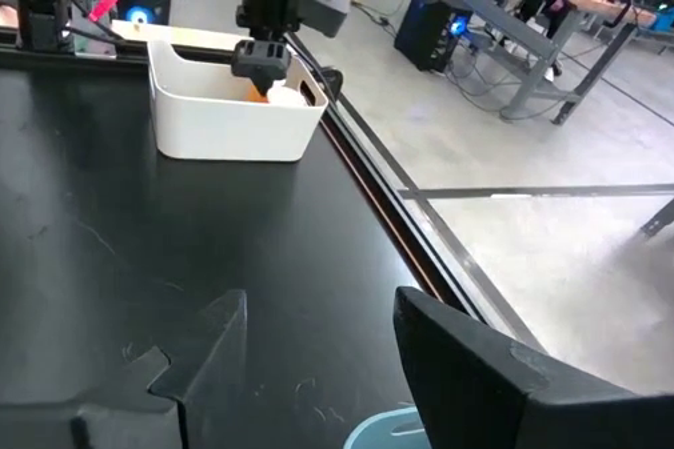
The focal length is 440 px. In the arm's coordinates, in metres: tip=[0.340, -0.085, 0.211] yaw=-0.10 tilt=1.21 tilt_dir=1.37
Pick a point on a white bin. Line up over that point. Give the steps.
White bin: pixel (212, 125)
Where the gripper would land: below the image
Offset right in the image ≈ -0.055 m
Offset up in the image ≈ 0.356 m
Image right, in the arm's axes = (cos(yaw), sin(yaw)) = (cos(-0.10), sin(-0.10)) = (0.995, -0.100)
Image up, in the arm's axes = (-sin(yaw), cos(yaw)) = (0.100, 0.995)
Move = offset right × image right + offset up × image up = -0.055 × (0.995, -0.100) + 0.356 × (0.100, 0.995) = (-0.019, 0.360) m
New position = tip + move = (0.340, -0.085) + (-0.019, 0.360) = (0.321, 0.275) m
Distance to move = √((-0.019)² + 0.360²) = 0.361 m
Lined up to begin with (within 0.02 m)? 0.361 ≥ 0.02, so no
